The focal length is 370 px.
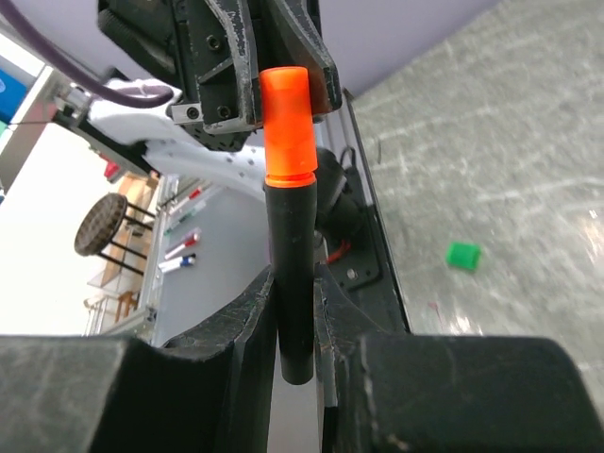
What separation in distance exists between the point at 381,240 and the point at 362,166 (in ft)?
0.465

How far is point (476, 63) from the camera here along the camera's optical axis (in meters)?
0.525

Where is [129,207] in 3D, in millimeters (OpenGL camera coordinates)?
(-891, 86, -1833)

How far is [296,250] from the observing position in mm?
118

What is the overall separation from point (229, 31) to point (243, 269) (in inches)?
21.50

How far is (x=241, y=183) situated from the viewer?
1.463 feet

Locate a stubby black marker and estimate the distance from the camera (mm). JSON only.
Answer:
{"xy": [293, 265], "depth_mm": 120}

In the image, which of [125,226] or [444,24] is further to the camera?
[125,226]

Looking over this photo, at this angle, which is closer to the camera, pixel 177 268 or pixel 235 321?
pixel 235 321

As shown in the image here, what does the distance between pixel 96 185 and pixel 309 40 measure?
278.6 centimetres

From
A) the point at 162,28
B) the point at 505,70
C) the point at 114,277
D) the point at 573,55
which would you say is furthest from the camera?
the point at 114,277

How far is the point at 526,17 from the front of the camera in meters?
0.507

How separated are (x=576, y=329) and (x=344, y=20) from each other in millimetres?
525

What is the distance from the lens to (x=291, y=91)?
103mm

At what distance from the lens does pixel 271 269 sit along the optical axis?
129 mm

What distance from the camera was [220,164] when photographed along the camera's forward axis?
447 millimetres

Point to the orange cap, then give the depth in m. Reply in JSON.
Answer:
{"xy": [285, 124], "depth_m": 0.106}

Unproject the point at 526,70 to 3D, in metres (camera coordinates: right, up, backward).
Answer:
(0.277, 0.197, -0.468)

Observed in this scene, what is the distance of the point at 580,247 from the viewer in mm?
343
